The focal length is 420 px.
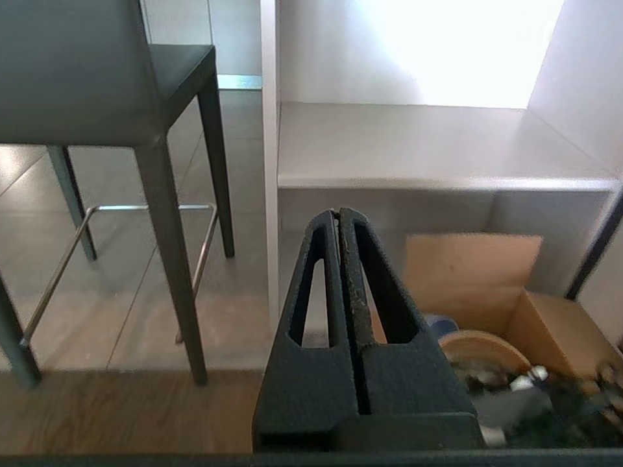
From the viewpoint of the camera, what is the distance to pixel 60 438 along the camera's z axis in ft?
2.53

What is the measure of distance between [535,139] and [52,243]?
1.28m

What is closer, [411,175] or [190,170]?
[411,175]

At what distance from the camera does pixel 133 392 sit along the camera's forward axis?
0.85 m

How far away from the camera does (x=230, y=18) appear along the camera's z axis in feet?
6.94

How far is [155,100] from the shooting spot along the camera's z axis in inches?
21.22

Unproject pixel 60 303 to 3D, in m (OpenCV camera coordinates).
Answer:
(-0.628, 0.177, 1.036)

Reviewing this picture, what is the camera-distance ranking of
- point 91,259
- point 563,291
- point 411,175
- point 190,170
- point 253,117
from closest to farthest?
1. point 411,175
2. point 563,291
3. point 91,259
4. point 190,170
5. point 253,117

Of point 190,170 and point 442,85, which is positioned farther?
point 190,170

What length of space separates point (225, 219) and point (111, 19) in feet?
2.23

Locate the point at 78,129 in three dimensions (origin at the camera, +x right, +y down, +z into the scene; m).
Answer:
(-0.302, -0.135, 0.542)

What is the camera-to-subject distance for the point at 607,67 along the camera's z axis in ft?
2.29

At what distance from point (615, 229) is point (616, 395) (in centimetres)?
34.9

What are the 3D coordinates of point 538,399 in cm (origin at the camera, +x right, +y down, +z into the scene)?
(32.1, 23.4, 59.0)

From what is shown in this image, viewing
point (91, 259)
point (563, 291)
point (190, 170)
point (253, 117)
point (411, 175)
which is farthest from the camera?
point (253, 117)

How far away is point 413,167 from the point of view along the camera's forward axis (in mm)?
673

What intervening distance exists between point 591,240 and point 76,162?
1.69 metres

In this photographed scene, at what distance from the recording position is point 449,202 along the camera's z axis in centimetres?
107.6

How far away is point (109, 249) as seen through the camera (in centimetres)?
121.3

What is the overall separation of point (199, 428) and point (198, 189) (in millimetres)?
914

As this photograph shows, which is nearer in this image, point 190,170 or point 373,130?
point 373,130

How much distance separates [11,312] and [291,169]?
0.59 m

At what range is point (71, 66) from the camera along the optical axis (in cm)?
49.6
